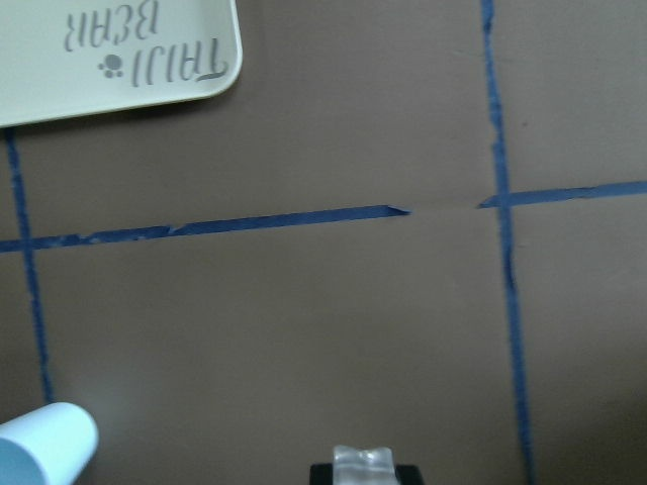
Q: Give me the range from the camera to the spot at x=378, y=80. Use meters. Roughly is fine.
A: Approximately 0.37 m.
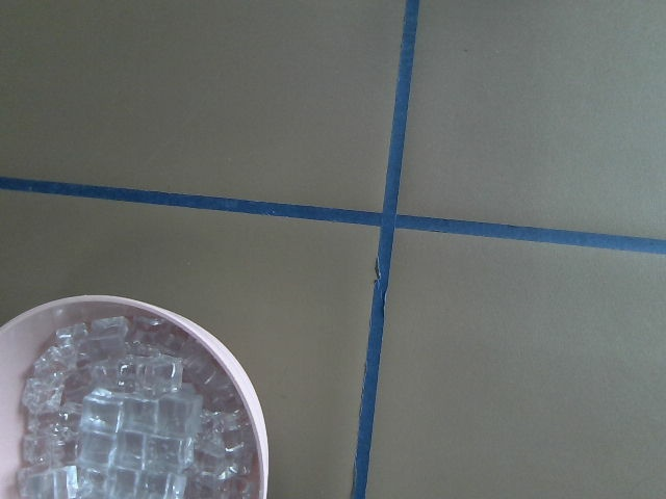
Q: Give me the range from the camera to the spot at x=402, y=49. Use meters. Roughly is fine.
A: Approximately 0.36 m.
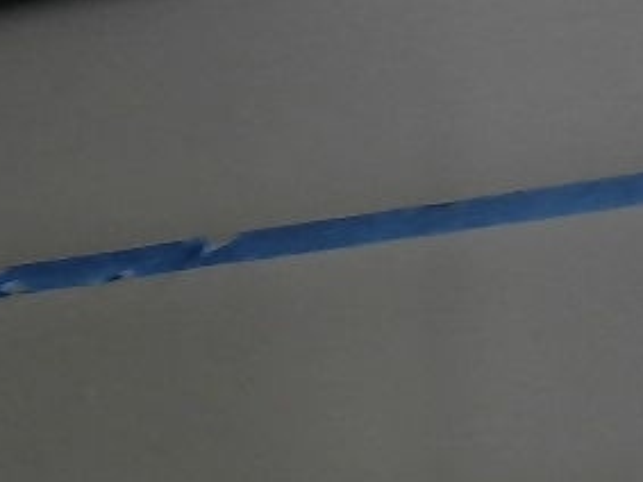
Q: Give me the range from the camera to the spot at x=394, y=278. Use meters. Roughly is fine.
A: Approximately 0.34 m.
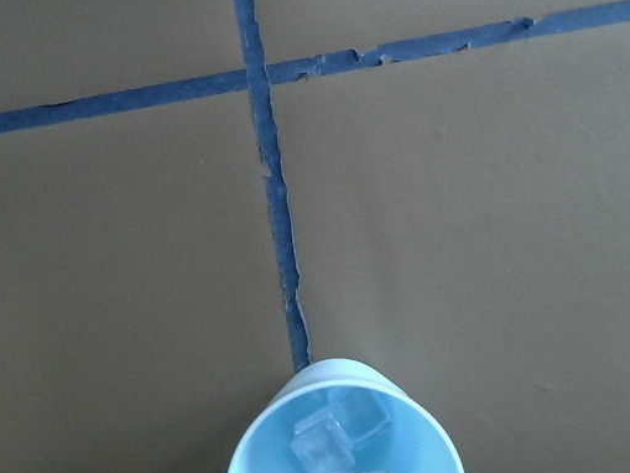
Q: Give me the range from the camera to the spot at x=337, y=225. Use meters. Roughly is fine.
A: Approximately 0.27 m.
